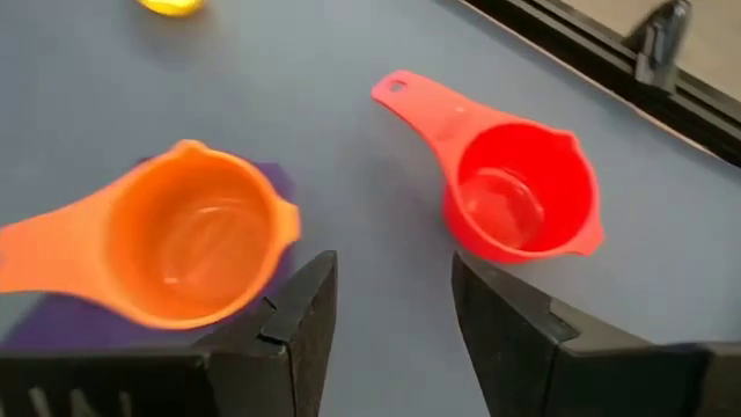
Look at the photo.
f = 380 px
Does nudging the red cup located at [518, 203] on its left side, as the camera sees it, move it closer or farther, relative to the orange cup located at [190, 246]?
farther
If the orange cup located at [190, 246] were pushed toward the left edge of the photo, would it get horizontally farther from the red cup located at [518, 203]?
yes
